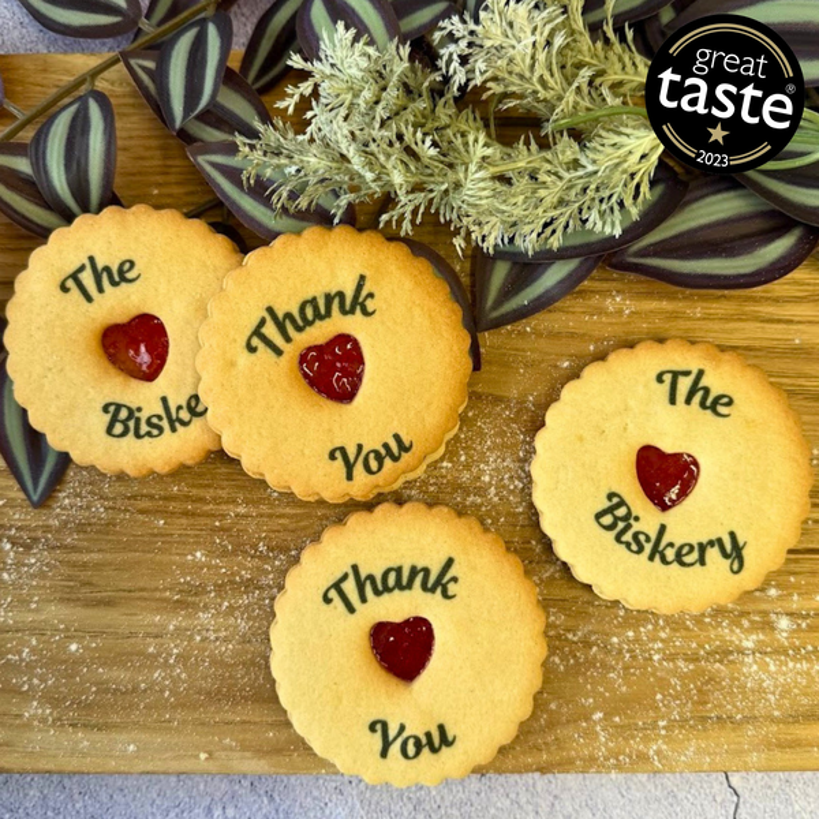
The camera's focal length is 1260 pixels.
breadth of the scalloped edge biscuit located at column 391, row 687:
6.4cm
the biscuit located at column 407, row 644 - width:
6.3cm
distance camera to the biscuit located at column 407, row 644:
29.1cm
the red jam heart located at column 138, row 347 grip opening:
1.5cm
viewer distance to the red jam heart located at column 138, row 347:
28.8cm
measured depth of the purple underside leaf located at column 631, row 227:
29.0cm
